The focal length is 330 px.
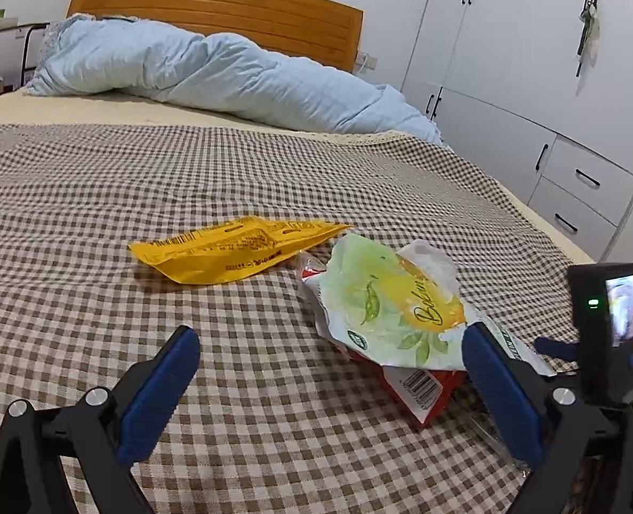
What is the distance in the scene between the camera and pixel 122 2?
1.143 metres

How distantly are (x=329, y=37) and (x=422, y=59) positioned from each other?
0.656 metres

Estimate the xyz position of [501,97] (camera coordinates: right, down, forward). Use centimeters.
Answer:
(90.3, -77.1, 127.7)

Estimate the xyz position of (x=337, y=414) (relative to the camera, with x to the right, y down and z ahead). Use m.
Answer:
(0.013, 0.101, 0.193)

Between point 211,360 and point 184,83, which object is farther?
point 184,83

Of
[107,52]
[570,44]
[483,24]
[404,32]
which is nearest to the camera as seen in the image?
[107,52]

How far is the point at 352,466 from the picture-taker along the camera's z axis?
16.2 cm

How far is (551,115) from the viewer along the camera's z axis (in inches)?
40.45

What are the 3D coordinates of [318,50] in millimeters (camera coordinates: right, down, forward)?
(-1, -1226, 1675)

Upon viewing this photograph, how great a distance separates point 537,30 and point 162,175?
1638 mm

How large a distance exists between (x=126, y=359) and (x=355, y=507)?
0.534 feet

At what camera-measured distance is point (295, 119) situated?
2.623 ft

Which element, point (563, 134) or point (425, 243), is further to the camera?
point (563, 134)

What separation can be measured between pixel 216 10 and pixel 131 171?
62.23 inches

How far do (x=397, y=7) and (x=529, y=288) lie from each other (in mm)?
2144

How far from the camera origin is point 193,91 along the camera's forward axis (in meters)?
0.768

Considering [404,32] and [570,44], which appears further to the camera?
[404,32]

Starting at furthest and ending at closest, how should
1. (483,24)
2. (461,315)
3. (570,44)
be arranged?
(483,24) → (570,44) → (461,315)

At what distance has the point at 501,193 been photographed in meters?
0.720

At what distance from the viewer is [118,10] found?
3.800 feet

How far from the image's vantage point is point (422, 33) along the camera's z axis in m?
1.776

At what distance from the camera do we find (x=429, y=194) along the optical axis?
0.635m

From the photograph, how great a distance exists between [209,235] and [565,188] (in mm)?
1341
